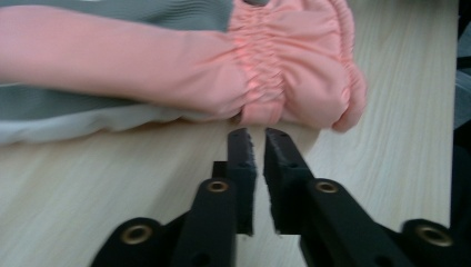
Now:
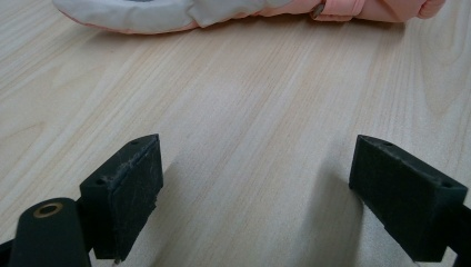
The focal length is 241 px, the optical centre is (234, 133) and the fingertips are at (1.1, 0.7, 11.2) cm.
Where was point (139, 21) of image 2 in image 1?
[32, 136]
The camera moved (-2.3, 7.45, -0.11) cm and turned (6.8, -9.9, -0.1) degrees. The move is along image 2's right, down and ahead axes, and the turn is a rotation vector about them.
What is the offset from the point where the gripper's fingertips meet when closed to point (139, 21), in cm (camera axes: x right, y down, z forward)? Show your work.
Same point in image 1: (32, 136)
Lens distortion: small
With the camera's turn undone = (32, 136) rotated by (-6.8, 9.9, 0.1) degrees = (93, 163)
Shift in y = 163 - 21 = 142 px
Pixels from centre = 163 - 133 = 30 px
Depth = (focal length · move down - pixels from centre · move ahead) / shift = (241 · 7.45 - 30 · (-0.11)) / 142 = (1795.45 - (-3.3)) / 142 = 1798.75 / 142 = 12.7 cm
Right of the camera = (x - centre x) · depth / focal length = (139 - 234) · 12.7 / 241 = -5.0 cm
Down from the camera = (y - centre y) · depth / focal length = (21 - 133) · 12.7 / 241 = -5.9 cm
From the fingertips = (right, down, depth) - fingertips = (-5.0, -5.9, 12.7) - (1.1, 0.7, 11.2) = (-6.1, -6.6, 1.5) cm
Would the fingertips close on that exact spot? no
